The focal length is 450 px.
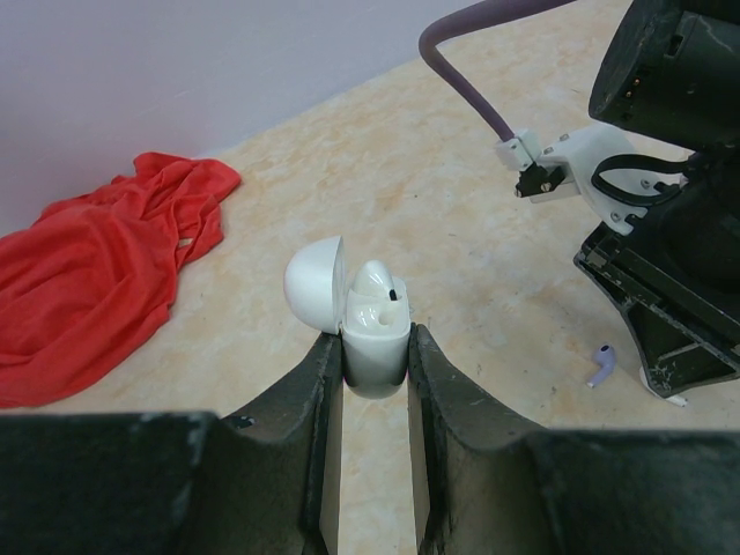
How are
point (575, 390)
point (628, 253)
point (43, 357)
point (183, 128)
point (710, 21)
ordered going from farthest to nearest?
point (183, 128) → point (43, 357) → point (575, 390) → point (628, 253) → point (710, 21)

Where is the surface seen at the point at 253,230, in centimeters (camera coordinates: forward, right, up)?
(50.4, -13.6, 5.3)

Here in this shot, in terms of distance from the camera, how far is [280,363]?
385mm

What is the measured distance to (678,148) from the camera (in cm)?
44.0

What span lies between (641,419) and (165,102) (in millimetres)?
610

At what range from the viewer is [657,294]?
23.6 centimetres

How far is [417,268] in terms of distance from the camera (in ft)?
1.365

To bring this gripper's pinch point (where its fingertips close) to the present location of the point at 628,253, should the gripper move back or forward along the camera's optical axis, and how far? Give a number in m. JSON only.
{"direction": "forward", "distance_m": 0.079}

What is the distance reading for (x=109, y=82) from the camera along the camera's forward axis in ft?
1.740

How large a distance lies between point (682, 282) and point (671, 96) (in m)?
0.100

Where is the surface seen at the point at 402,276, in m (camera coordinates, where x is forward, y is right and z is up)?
(0.414, 0.025, 0.001)

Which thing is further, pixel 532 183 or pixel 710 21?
pixel 532 183

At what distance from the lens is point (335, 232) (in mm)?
472

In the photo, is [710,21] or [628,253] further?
[628,253]

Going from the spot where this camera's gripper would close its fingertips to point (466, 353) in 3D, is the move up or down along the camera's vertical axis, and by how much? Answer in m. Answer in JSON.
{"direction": "down", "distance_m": 0.039}

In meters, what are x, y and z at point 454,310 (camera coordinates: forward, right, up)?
(0.379, 0.066, -0.027)

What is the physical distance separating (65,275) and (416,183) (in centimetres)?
36.5

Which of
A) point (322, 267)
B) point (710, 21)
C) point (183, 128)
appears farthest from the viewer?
point (183, 128)

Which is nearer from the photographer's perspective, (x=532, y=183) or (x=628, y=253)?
(x=628, y=253)

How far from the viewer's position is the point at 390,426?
329 millimetres

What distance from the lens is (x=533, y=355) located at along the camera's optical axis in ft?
1.108

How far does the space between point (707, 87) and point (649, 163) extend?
8.2 centimetres

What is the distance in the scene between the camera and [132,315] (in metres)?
0.429

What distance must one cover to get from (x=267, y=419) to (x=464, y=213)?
1.293 ft

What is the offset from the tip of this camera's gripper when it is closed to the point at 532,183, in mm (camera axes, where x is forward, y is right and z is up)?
(117, 91, 75)

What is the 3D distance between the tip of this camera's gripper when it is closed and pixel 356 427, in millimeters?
207

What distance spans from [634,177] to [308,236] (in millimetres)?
313
